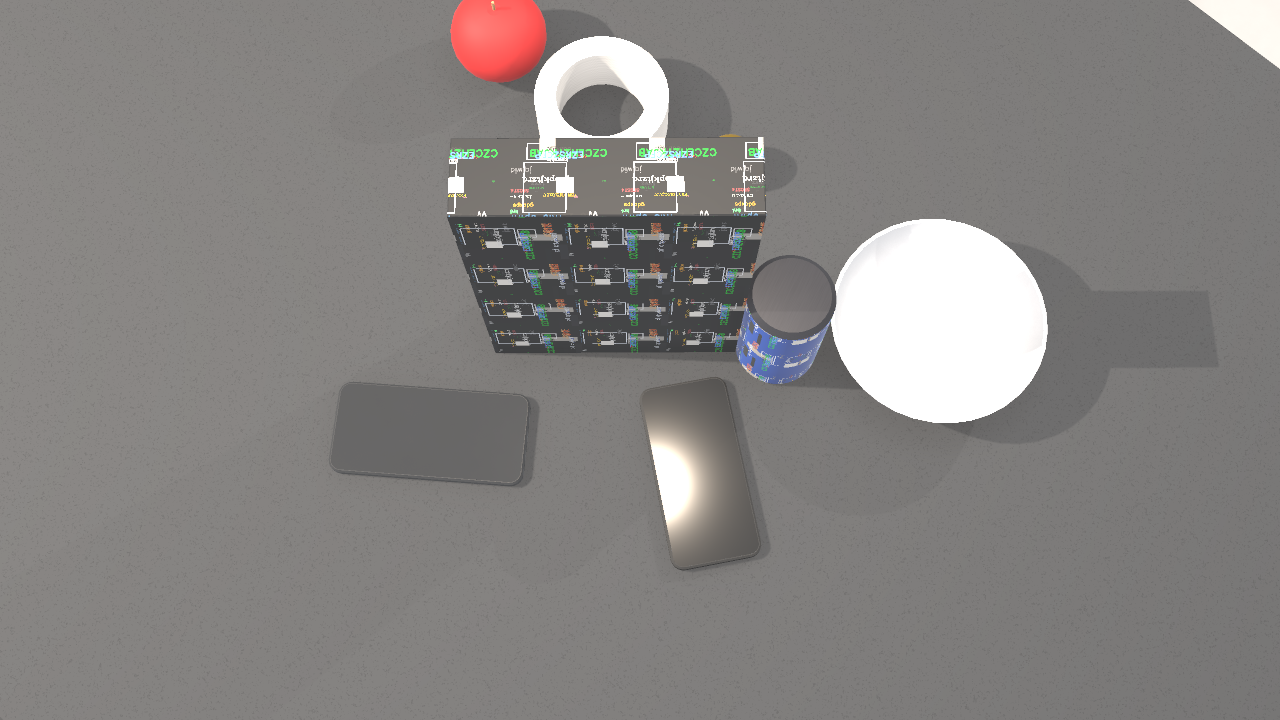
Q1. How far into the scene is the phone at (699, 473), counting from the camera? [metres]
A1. I'd estimate 1.002 m.

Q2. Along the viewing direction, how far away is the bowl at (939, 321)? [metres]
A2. I'd estimate 1.045 m.

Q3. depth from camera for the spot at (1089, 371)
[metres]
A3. 1.036 m.

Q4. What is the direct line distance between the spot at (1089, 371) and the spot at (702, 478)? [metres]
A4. Around 0.329 m, point to point.

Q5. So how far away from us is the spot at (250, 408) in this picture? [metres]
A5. Looks like 1.027 m.

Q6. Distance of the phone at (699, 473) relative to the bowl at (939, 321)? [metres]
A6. ~0.237 m

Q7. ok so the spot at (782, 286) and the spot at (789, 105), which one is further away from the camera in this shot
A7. The spot at (789, 105), it's more distant.

